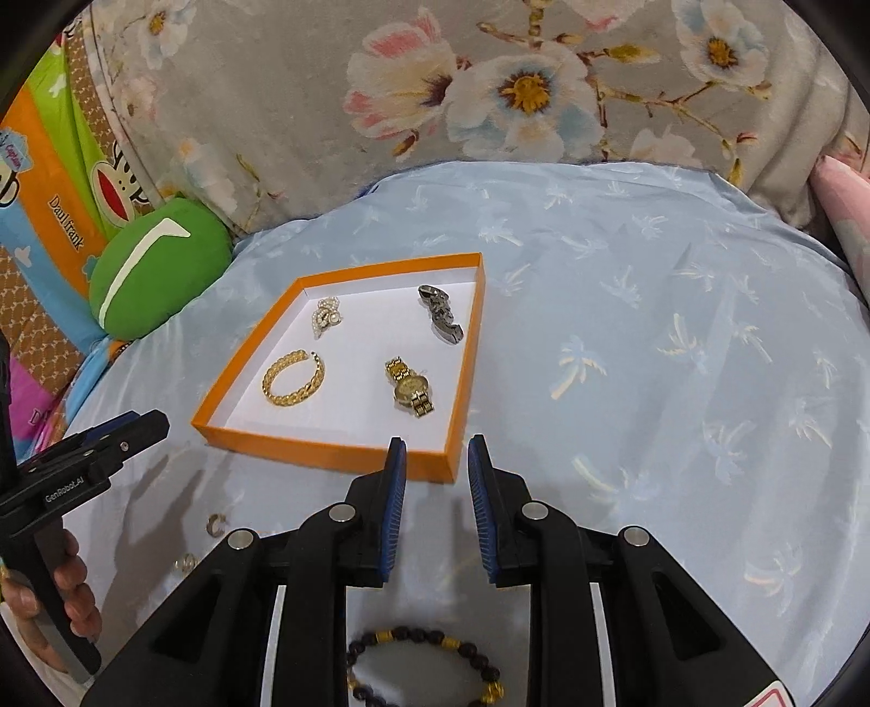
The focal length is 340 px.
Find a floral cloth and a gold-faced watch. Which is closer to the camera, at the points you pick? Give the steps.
Floral cloth: at (258, 109), depth ≈ 36.5 cm
Gold-faced watch: at (412, 389), depth ≈ 21.7 cm
Comparison: 21.7 < 36.5
Answer: gold-faced watch
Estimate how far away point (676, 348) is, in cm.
19.7
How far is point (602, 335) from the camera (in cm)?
23.0
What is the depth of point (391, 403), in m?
0.229
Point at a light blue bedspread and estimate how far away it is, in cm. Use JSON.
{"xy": [675, 354], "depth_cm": 19.4}
